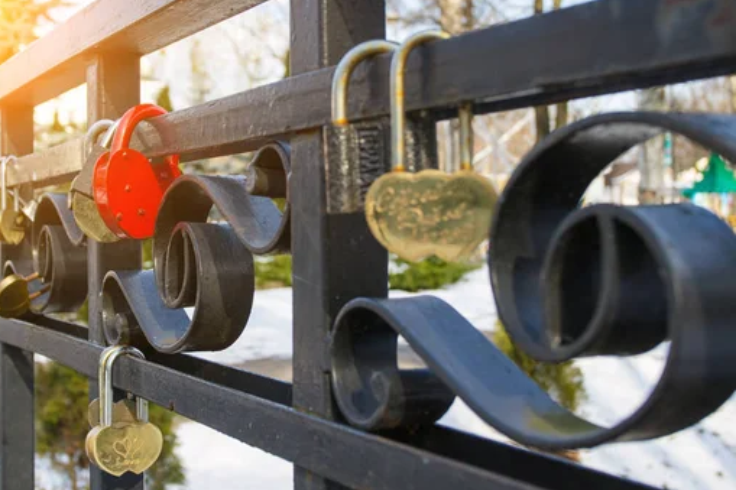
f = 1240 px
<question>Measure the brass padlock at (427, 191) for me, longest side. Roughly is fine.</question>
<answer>~12 cm</answer>
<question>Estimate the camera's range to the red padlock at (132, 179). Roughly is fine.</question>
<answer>~97 cm</answer>
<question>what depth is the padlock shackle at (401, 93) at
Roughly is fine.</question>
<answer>~70 cm</answer>
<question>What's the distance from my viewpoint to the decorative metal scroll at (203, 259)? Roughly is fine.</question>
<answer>~89 cm</answer>
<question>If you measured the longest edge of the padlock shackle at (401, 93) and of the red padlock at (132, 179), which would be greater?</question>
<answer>the red padlock</answer>
